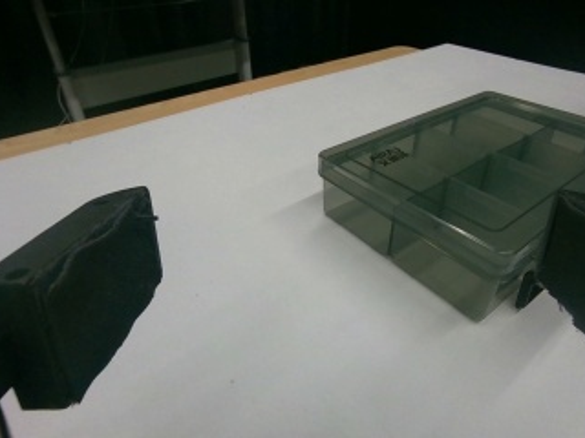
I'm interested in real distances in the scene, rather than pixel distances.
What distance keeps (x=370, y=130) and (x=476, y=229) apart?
0.227 m

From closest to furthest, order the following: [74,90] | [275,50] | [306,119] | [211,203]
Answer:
[211,203] → [306,119] → [74,90] → [275,50]

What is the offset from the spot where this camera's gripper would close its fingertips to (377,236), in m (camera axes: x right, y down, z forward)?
(0.034, 0.009, 0.129)

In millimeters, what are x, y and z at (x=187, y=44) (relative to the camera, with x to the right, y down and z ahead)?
(-469, -786, 1817)

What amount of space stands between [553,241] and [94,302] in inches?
3.28

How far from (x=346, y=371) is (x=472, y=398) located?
5.6 centimetres

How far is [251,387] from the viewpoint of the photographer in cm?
17.7

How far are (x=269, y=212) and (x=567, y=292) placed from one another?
225 mm

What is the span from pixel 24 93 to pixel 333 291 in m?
1.928

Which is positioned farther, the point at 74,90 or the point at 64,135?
the point at 74,90

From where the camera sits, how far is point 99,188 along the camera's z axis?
0.315 metres

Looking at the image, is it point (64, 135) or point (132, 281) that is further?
point (64, 135)

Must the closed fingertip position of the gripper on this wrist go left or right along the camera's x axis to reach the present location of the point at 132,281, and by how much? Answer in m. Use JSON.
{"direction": "left", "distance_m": 0.048}

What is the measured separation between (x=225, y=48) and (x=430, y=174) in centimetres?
168.2

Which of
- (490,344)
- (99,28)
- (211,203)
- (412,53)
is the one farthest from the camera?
(99,28)

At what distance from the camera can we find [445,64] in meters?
0.591

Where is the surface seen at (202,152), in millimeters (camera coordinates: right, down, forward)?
(-80, -60, 363)

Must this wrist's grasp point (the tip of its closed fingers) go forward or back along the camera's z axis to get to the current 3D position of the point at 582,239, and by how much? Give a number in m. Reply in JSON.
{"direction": "back", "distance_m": 0.044}

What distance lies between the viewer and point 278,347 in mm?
193

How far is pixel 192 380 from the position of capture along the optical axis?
18.1 cm

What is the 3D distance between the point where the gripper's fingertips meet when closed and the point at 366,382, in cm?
9.9

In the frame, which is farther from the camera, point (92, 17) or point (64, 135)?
point (92, 17)

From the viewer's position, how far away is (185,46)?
181.6 cm

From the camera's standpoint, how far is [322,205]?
0.950 feet

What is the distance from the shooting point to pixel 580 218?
0.067 meters

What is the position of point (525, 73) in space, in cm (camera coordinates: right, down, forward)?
(34.1, -21.3, 55.4)

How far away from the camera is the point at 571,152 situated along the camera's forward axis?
262 millimetres
